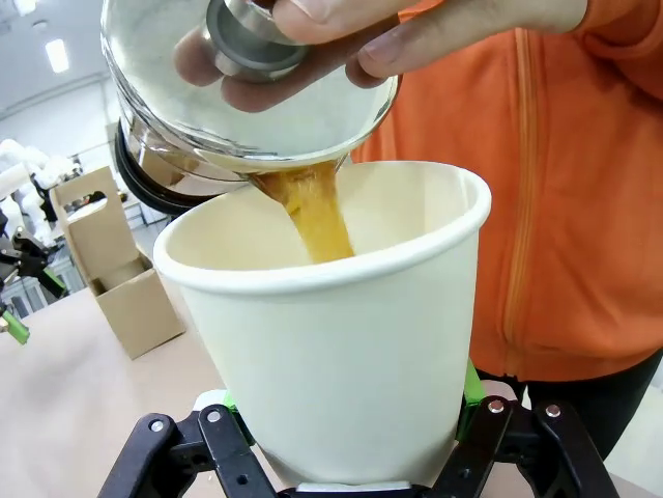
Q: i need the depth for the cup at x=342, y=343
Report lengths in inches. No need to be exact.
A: It's roughly 3 in from the lens.
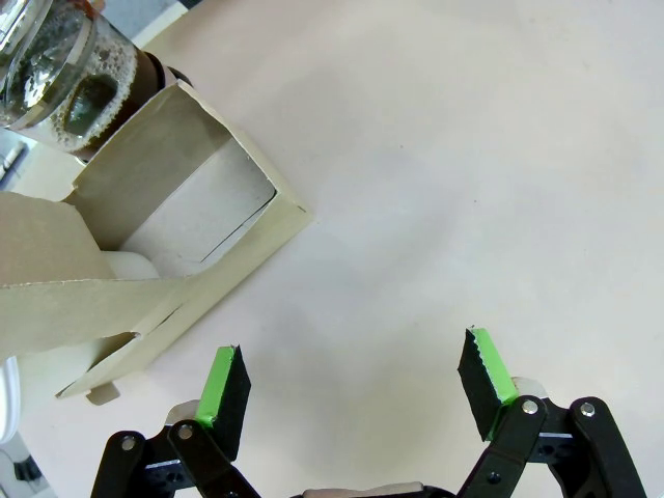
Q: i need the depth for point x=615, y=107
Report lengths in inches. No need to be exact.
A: It's roughly 8 in from the lens.
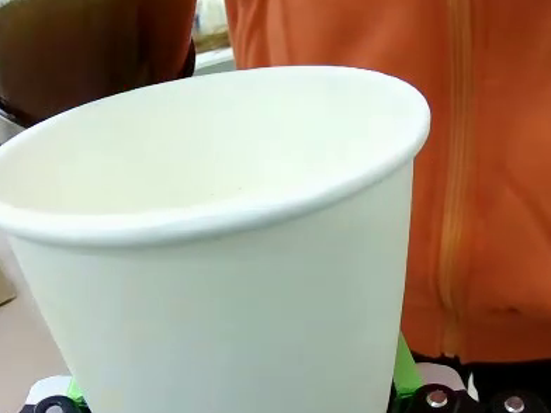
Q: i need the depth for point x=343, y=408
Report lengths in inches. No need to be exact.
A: It's roughly 4 in from the lens.
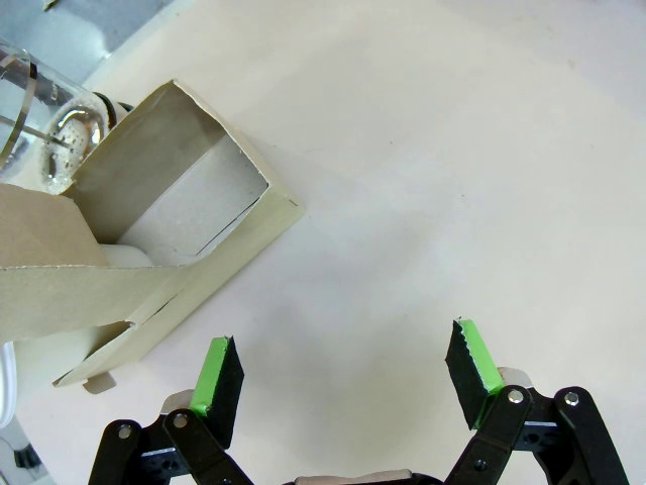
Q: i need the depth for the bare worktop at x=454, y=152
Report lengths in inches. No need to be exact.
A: It's roughly 9 in from the lens.
